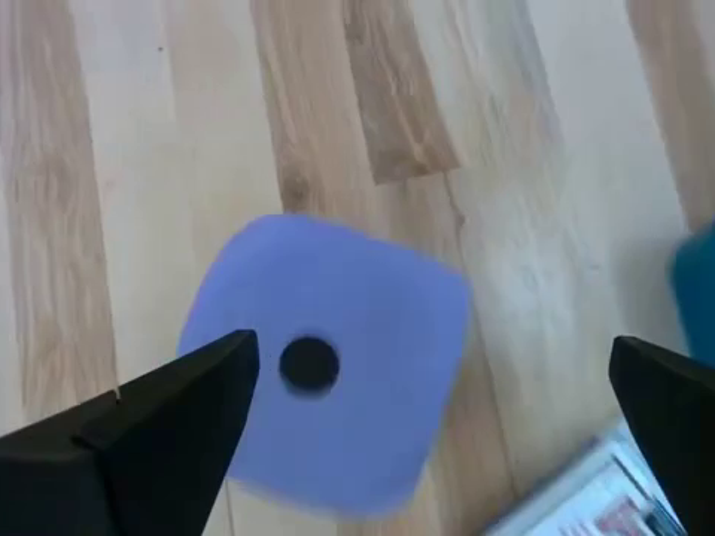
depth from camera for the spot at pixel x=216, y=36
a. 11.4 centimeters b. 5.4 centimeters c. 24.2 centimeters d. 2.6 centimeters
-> c
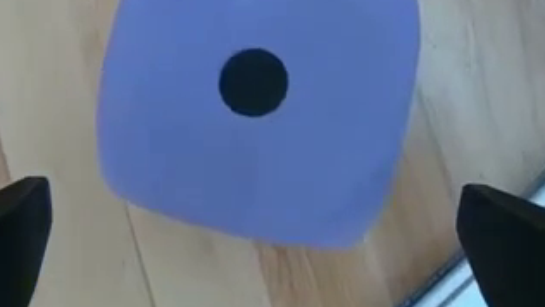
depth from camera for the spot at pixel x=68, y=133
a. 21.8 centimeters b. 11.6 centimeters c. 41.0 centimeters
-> a
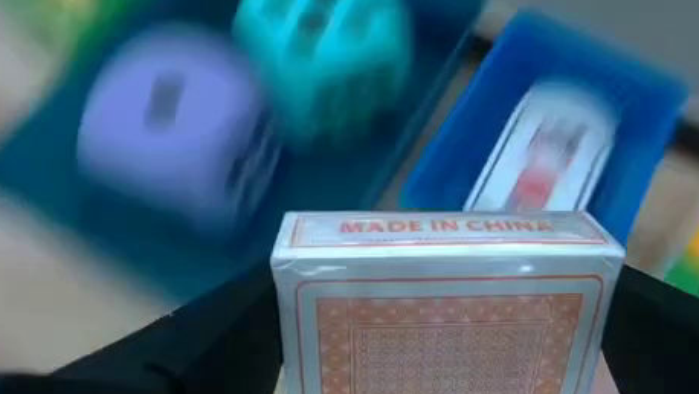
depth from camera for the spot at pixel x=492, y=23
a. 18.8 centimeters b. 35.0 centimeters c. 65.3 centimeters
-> b
